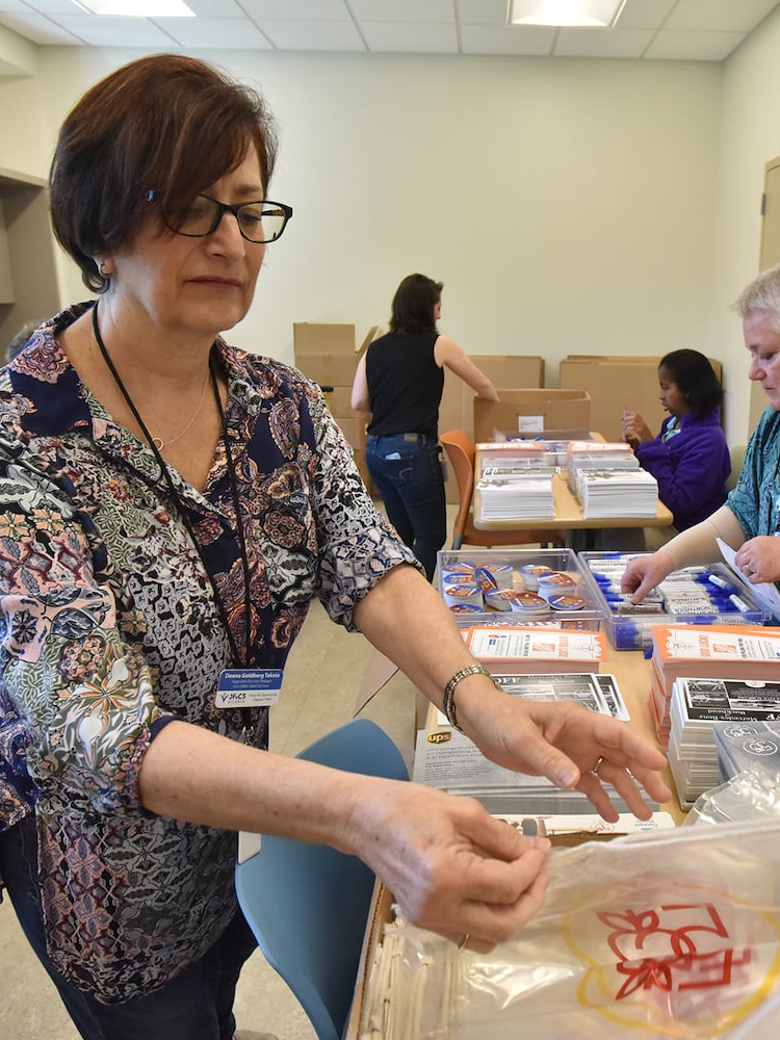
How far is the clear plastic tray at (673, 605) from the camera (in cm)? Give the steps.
Endpoints: (607, 619), (771, 619)
Real span: about 34.5 cm
Span in pixels = 771 - 607 = 164 px
Focal length: about 820 px
Depth = focal length * real span / span in pixels = 820 * 34.5 / 164 = 172.5 cm
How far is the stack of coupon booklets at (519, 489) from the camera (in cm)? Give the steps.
Endpoints: (475, 489), (551, 489)
Real span: about 28.0 cm
Span in pixels = 551 - 475 = 76 px
Depth = focal length * real span / span in pixels = 820 * 28.0 / 76 = 302.1 cm
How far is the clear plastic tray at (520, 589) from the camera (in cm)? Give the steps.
Endpoints: (436, 587), (590, 590)
Real span: about 35.8 cm
Span in pixels = sqrt((590 - 436)^2 + (590 - 587)^2) = 154 px
Depth = focal length * real span / span in pixels = 820 * 35.8 / 154 = 190.6 cm
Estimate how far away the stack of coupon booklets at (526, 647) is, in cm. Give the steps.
Endpoints: (469, 650), (607, 650)
Real span: about 23.9 cm
Span in pixels = 607 - 469 = 138 px
Depth = focal length * real span / span in pixels = 820 * 23.9 / 138 = 142.0 cm
